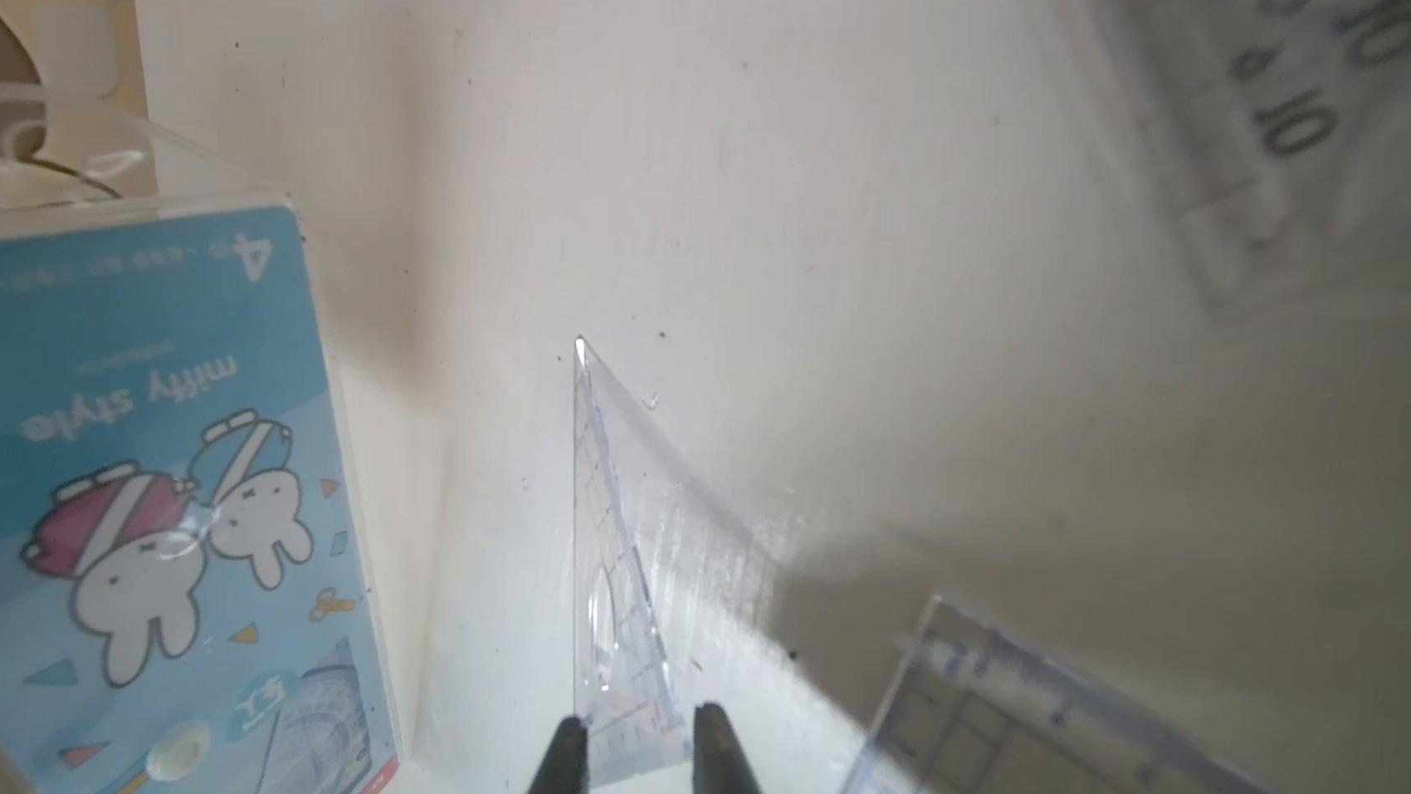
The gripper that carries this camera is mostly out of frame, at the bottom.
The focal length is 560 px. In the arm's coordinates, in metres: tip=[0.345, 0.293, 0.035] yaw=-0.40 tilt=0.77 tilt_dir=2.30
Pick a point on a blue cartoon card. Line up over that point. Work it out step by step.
Blue cartoon card: pixel (80, 467)
Where the gripper would land: (710, 682)
Error right in the picture: about -0.087 m
Error up in the picture: about 0.042 m
Picture right, in the arm's axes = (cos(yaw), sin(yaw)) = (cos(-0.40), sin(-0.40)) = (0.921, -0.389)
Picture up, in the arm's axes = (-sin(yaw), cos(yaw)) = (0.389, 0.921)
Move = error right * picture right + error up * picture up = -0.087 * (0.921, -0.389) + 0.042 * (0.389, 0.921) = (-0.064, 0.073) m
Target = tip + move = (0.345, 0.293) + (-0.064, 0.073) = (0.281, 0.366) m
Distance to move = sqrt((-0.064)^2 + 0.073^2) = 0.097 m
Lined up to begin with (within 0.02 m)? 0.097 >= 0.02, so no
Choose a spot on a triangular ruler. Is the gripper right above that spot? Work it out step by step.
Triangular ruler: pixel (627, 708)
Where the gripper would land: (710, 682)
Error right in the picture: about -0.023 m
Error up in the picture: about -0.015 m
Picture right, in the arm's axes = (cos(yaw), sin(yaw)) = (cos(-0.40), sin(-0.40)) = (0.921, -0.389)
Picture up, in the arm's axes = (-sin(yaw), cos(yaw)) = (0.389, 0.921)
Move = error right * picture right + error up * picture up = -0.023 * (0.921, -0.389) + (-0.015) * (0.389, 0.921) = (-0.027, -0.005) m
Target = tip + move = (0.345, 0.293) + (-0.027, -0.005) = (0.318, 0.288) m
Distance to move = sqrt((-0.027)^2 + (-0.005)^2) = 0.027 m
Lined up (within 0.02 m)? 0.027 >= 0.02, so no
